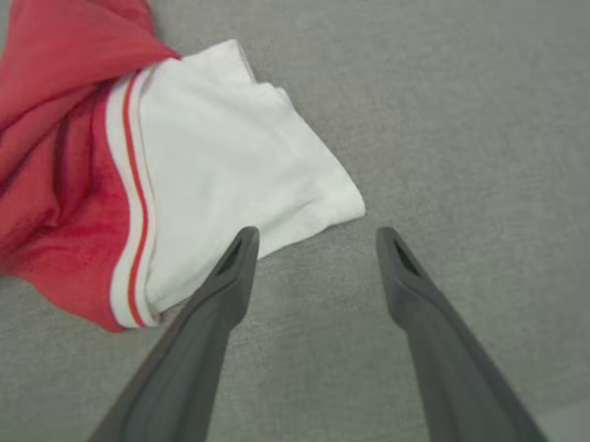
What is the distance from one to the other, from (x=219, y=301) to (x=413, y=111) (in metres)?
0.143

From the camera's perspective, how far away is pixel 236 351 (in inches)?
5.84

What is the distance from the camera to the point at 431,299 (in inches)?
2.93

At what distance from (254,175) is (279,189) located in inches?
0.58

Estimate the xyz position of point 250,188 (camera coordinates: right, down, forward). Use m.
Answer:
(-0.023, -0.017, 0.155)

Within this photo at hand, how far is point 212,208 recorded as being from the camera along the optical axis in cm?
15.4

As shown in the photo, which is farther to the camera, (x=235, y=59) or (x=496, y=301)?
(x=235, y=59)

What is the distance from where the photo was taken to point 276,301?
150 millimetres

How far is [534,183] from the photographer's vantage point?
14.1 cm

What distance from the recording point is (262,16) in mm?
195

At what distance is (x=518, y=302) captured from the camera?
13.2 cm

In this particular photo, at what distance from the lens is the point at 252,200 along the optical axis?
0.154 m

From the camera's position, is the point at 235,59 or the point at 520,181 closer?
the point at 520,181

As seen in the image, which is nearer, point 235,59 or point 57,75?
point 57,75

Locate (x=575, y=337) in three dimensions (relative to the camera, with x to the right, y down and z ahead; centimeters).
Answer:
(12.8, 5.4, 12.7)

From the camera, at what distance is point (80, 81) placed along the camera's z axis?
5.74 inches

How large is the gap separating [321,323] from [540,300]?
102 mm

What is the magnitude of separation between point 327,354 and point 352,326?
17 mm

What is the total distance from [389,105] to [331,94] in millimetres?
34

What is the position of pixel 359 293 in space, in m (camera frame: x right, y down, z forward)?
(0.031, 0.035, 0.145)

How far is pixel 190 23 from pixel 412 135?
163 millimetres
